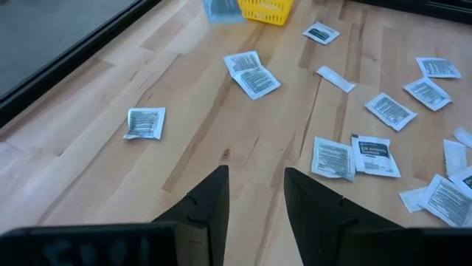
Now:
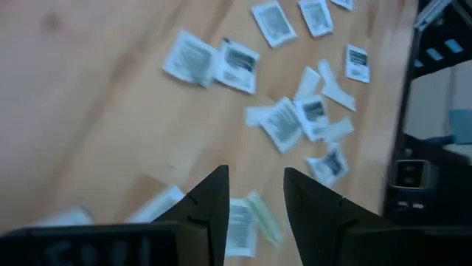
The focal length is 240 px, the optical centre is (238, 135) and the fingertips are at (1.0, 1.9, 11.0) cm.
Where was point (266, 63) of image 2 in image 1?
[399, 146]
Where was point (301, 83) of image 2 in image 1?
[446, 157]
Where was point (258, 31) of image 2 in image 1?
[379, 121]
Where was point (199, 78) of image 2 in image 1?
[344, 173]
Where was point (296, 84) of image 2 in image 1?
[442, 159]
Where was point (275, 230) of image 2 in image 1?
out of view
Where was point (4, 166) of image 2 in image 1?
out of view
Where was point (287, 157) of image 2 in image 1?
out of view
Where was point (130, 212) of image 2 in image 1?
out of view
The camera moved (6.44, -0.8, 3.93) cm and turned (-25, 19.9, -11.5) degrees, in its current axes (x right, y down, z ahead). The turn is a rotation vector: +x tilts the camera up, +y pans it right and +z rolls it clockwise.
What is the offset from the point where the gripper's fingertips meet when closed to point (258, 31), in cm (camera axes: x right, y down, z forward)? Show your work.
Same point in image 1: (379, 121)
Lens distortion: small
With the camera's turn undone = (379, 121) rotated by (25, -19.9, 11.5) degrees = (301, 36)
Parallax in x = 301 - 258 = 43 px
Pixels from centre = 301 - 238 = 63 px
Depth = (focal length * move right - pixels from centre * move ahead) / parallax = (240 * 6.44 - 63 * 3.93) / 43 = (1545.6 - 247.59) / 43 = 1298.01 / 43 = 30.2 cm
Right of the camera = (x - centre x) * depth / focal length = (258 - 238) * 30.2 / 240 = 2.5 cm
Down from the camera = (y - centre y) * depth / focal length = (31 - 135) * 30.2 / 240 = -13.1 cm
From the fingertips = (right, down, depth) - fingertips = (2.5, -13.1, 30.2) - (1.0, 1.9, 11.0) = (1.5, -15.0, 19.2) cm
Between the fingers? no
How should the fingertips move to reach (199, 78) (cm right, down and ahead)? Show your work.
Same point in image 1: (344, 173)
Lens distortion: small
With the camera's turn undone = (344, 173) rotated by (25, -19.9, 11.5) degrees = (256, 78)
Parallax in x = 256 - 199 = 57 px
Pixels from centre = 256 - 238 = 18 px
Depth = (focal length * move right - pixels from centre * move ahead) / parallax = (240 * 6.44 - 18 * 3.93) / 57 = (1545.6 - 70.74) / 57 = 1474.86 / 57 = 25.9 cm
Right of the camera = (x - centre x) * depth / focal length = (199 - 238) * 25.9 / 240 = -4.2 cm
Down from the camera = (y - centre y) * depth / focal length = (78 - 135) * 25.9 / 240 = -6.2 cm
From the fingertips = (right, down, depth) - fingertips = (-4.2, -6.2, 25.9) - (1.0, 1.9, 11.0) = (-5.2, -8.1, 14.9) cm
Between the fingers? no
